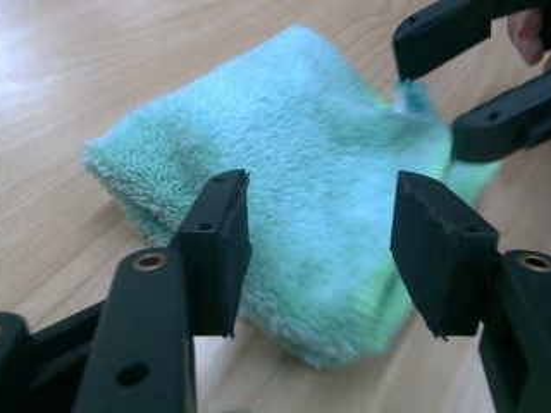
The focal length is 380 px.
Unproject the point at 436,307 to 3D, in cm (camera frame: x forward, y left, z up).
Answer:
(7.2, -3.2, -2.0)

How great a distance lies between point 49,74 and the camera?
200mm

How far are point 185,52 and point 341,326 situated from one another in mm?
179

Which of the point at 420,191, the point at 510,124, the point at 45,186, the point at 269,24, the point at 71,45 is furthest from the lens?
the point at 269,24

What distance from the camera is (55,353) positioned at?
0.063m

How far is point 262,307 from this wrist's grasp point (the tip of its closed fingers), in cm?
4.6

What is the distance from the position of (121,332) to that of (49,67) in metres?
0.201

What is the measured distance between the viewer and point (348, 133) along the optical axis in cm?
17.0

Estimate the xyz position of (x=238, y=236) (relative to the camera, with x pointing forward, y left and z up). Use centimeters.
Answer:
(8.5, 0.8, -0.7)

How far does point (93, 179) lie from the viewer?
0.168m

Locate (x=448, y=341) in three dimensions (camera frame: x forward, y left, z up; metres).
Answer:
(0.142, -0.068, -0.053)

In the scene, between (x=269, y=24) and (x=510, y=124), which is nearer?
(x=510, y=124)

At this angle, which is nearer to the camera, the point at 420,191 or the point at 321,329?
the point at 420,191

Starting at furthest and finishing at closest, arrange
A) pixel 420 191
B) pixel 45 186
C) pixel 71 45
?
pixel 71 45, pixel 45 186, pixel 420 191

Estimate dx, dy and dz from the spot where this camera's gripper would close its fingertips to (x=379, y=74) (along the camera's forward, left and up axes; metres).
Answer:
(0.122, -0.054, 0.078)

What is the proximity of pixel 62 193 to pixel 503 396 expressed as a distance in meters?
0.168

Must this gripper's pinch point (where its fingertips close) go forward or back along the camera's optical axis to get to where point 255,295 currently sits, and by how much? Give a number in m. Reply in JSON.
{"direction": "forward", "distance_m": 0.021}

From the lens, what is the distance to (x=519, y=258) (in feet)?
0.216

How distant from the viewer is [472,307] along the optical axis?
0.068m

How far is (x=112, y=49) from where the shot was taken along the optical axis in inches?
8.54

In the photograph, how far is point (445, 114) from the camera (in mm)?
214

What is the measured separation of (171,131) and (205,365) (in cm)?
8.7

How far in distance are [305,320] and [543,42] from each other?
0.157 metres

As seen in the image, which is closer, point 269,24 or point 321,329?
point 321,329

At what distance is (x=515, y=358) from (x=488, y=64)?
9.83 inches

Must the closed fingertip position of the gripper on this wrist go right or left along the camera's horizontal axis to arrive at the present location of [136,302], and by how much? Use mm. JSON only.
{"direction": "left", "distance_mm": 33}

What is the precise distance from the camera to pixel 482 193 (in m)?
0.184
